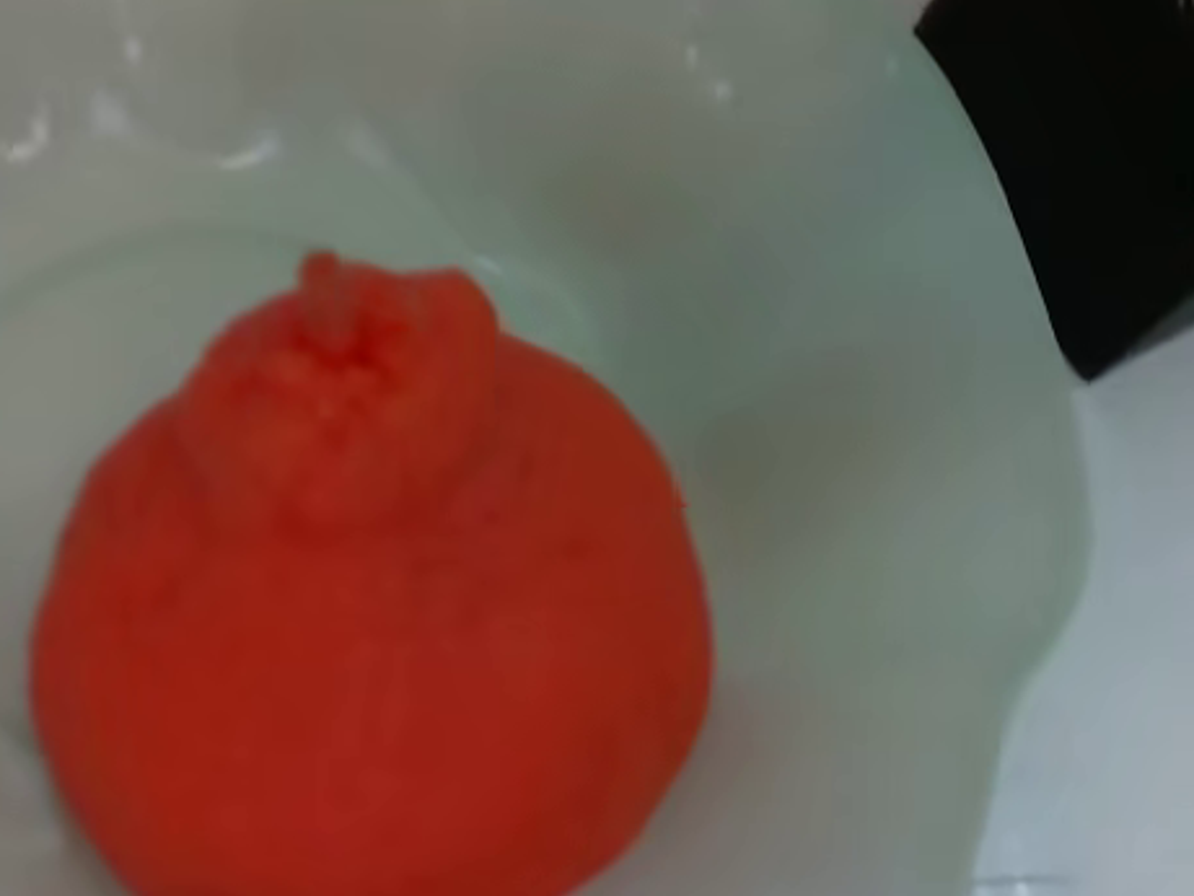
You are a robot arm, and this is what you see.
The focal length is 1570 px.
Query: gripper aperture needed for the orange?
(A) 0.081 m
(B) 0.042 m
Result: A
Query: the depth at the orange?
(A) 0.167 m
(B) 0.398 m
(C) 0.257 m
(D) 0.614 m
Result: A
